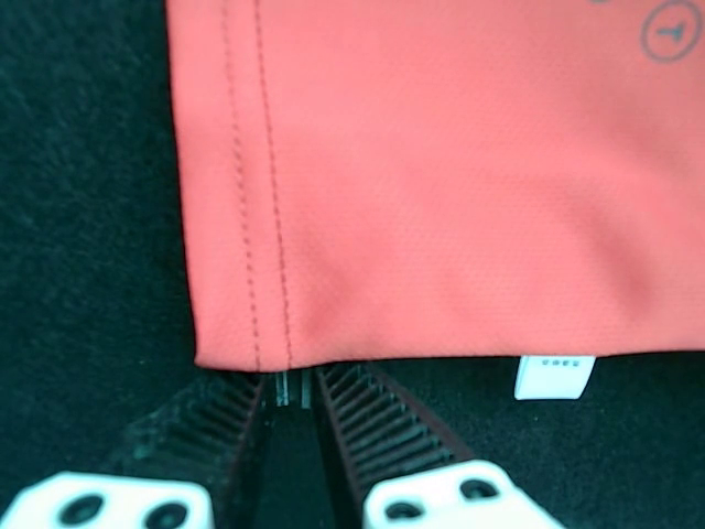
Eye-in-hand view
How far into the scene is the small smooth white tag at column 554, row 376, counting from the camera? 11.6 cm
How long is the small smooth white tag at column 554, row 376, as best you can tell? 1.7 cm
